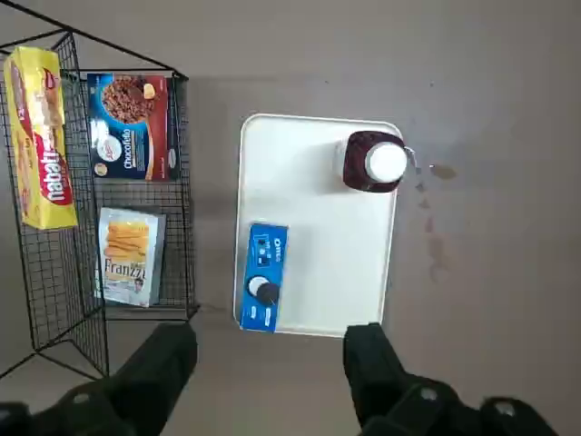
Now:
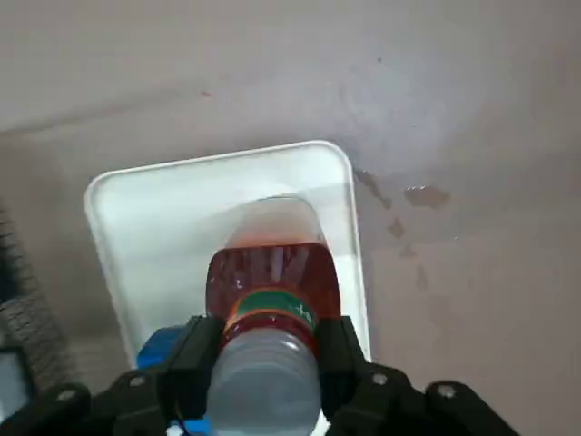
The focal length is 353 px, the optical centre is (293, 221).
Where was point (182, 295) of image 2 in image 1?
[279, 201]
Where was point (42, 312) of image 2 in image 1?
[188, 193]
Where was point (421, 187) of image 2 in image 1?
[440, 164]
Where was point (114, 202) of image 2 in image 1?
[256, 133]
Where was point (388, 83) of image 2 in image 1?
[433, 99]
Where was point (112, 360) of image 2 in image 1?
[221, 235]
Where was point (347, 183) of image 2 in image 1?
hidden
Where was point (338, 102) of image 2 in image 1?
[402, 103]
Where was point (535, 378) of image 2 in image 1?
[489, 309]
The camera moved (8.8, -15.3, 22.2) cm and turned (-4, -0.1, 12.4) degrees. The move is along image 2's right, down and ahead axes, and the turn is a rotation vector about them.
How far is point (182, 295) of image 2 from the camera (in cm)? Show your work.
Match in image 1: (279, 201)
Lens distortion: small
Corrected for the turn = (279, 201) rotated by (4, 0.1, -12.4) degrees = (273, 180)
Shift in y = 180 - 295 = -115 px
Pixels from centre = 180 - 221 = -41 px
Depth = (focal length * move down - pixels from centre * move ahead) / shift = (353 * (-15.3) - (-41) * 22.2) / (-115) = (-5400.9 - (-910.2)) / (-115) = -4490.7 / (-115) = 39.0 cm
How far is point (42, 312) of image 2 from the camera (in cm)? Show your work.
Match in image 1: (188, 193)
Lens distortion: small
Corrected for the turn = (188, 193) rotated by (4, 0.1, -12.4) degrees = (182, 192)
Shift in x = 182 - 42 = 140 px
Pixels from centre = 182 - 293 = -111 px
Depth = (focal length * move right - pixels from centre * move ahead) / shift = (353 * 8.8 - (-111) * 22.2) / 140 = (3106.4 - (-2464.2)) / 140 = 5570.6 / 140 = 39.8 cm
